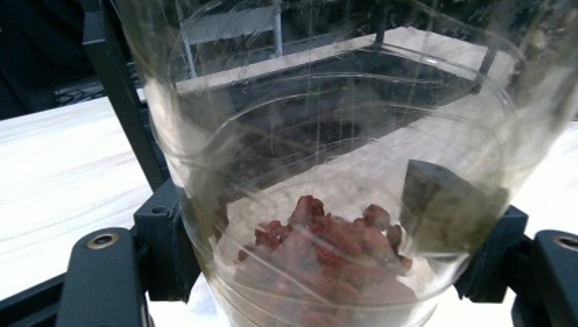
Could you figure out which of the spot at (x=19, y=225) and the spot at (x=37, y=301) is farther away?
The spot at (x=19, y=225)

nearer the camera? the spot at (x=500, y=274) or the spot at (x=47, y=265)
The spot at (x=500, y=274)

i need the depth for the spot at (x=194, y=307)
179 millimeters

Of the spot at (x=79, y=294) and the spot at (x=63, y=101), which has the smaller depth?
The spot at (x=79, y=294)

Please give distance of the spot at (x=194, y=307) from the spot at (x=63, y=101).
2350 millimeters

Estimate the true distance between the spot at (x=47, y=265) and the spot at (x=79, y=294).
208 millimeters

